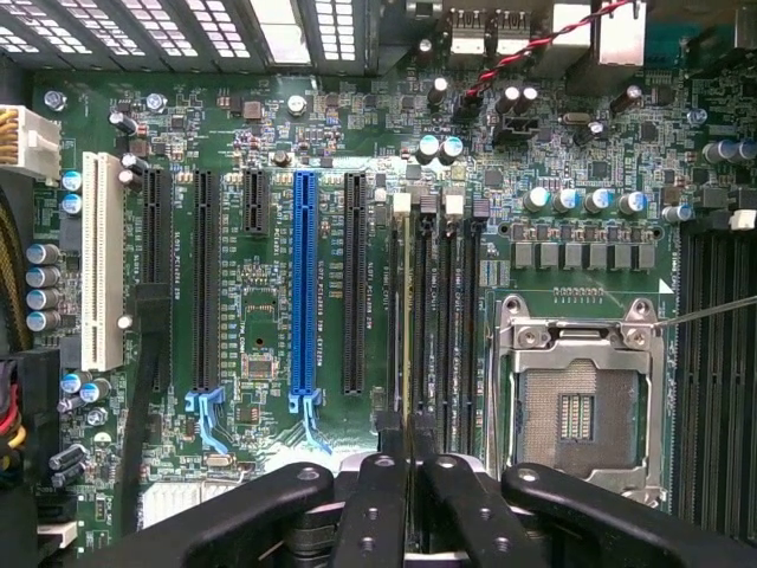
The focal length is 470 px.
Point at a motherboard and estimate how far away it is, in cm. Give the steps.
Position in the image: (350, 251)
Opposite edges: (39, 313), (676, 290)
Span in pixels = √((676 − 39)² + (313 − 290)²) = 637 px
Real span ≈ 26.8 cm
Distance from the camera = focal length × real span / span in pixels = 470 × 26.8 / 637 = 19.8 cm
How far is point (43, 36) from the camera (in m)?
0.167
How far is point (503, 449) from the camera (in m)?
0.198
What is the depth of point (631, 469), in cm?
19.6
